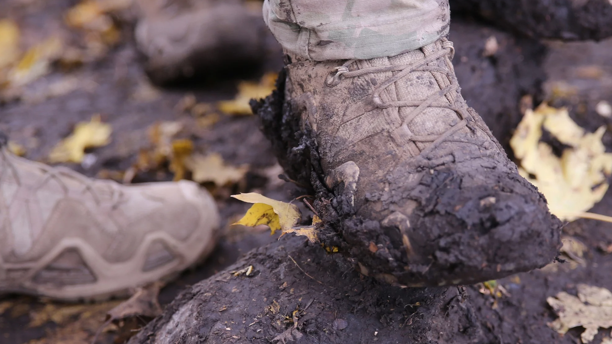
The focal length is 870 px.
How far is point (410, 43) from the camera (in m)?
0.698
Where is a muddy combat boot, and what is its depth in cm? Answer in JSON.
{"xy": [407, 170], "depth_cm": 65.1}
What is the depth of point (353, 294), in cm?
70.7
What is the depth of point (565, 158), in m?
1.019
